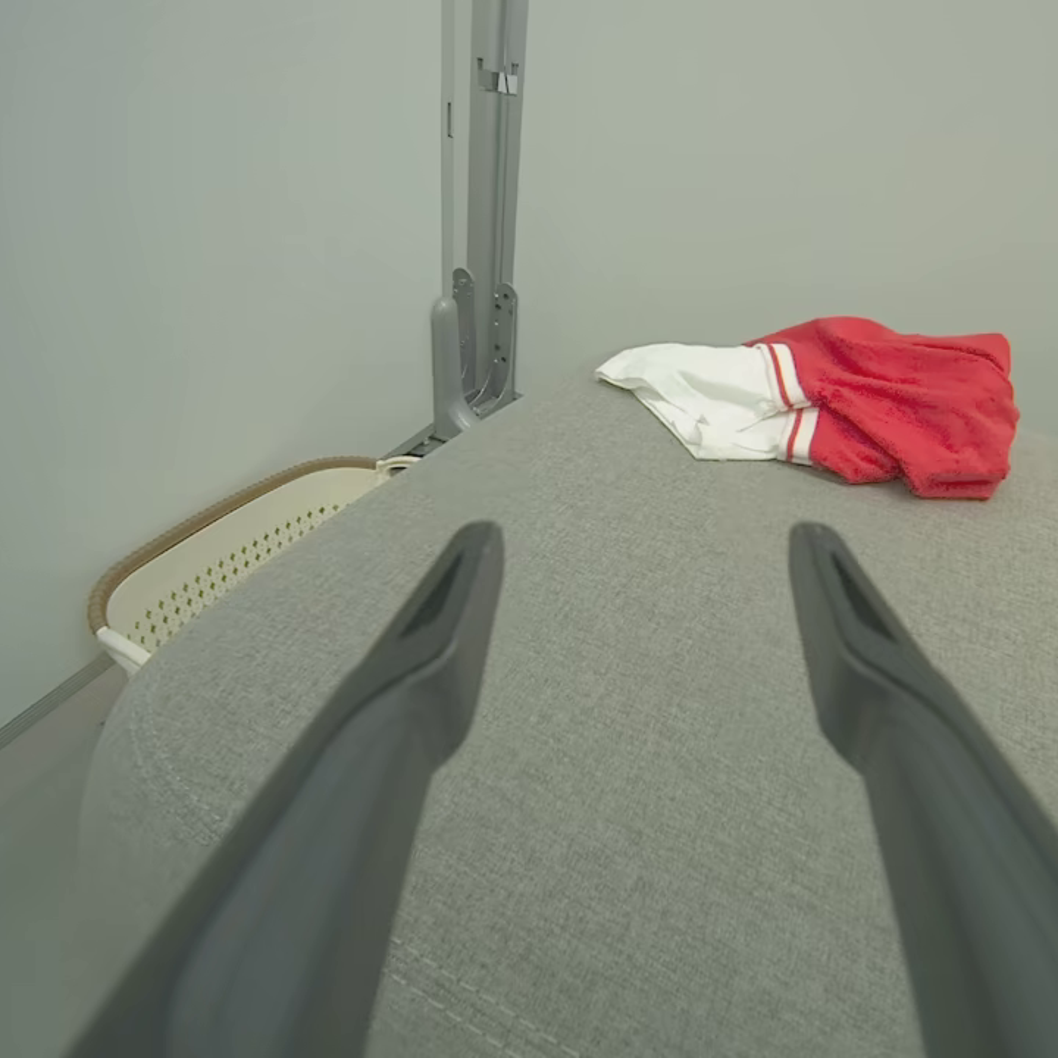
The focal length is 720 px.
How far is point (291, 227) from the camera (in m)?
0.630
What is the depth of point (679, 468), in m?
0.383
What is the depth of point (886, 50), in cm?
68.5
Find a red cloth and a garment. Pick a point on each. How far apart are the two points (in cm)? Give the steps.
Red cloth: at (913, 394), depth ≈ 38.8 cm
Garment: at (854, 398), depth ≈ 39.7 cm
Gap in the image plane ≈ 2.9 cm
Depth gap = 39.7 - 38.8 = 0.9 cm
Total distance = √(gap in the image plane² + depth gap²) = √(2.9² + 0.9²) = 3.0 cm
